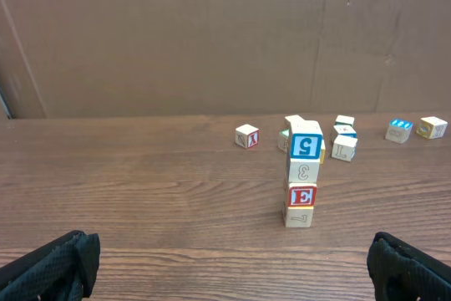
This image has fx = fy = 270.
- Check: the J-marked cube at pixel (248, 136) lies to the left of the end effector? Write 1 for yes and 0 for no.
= 0
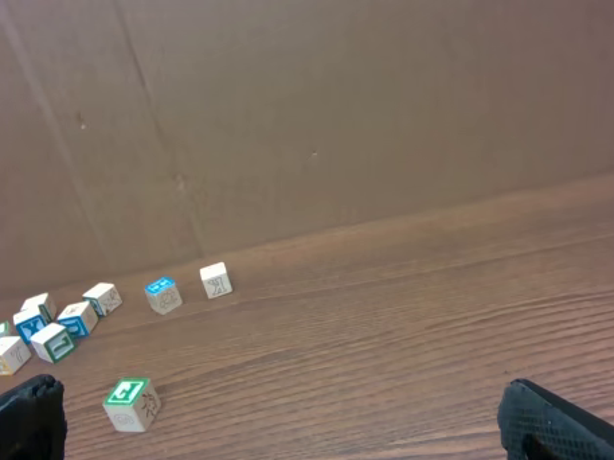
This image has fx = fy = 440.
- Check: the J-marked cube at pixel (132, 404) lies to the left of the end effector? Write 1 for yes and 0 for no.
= 1
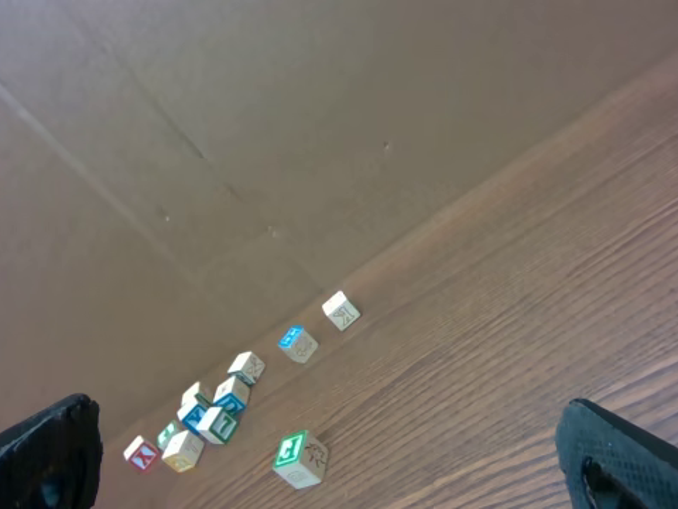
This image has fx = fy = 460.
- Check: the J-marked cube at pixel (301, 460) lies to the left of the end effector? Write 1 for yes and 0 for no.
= 1
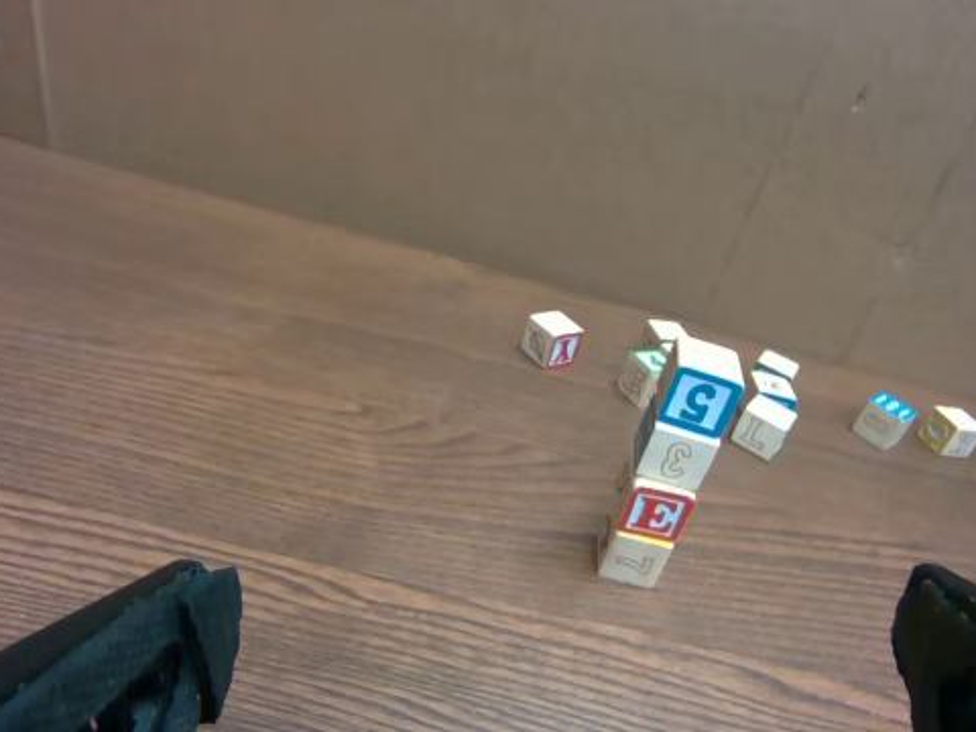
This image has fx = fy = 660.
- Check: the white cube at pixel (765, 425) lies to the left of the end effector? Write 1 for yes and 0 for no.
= 0
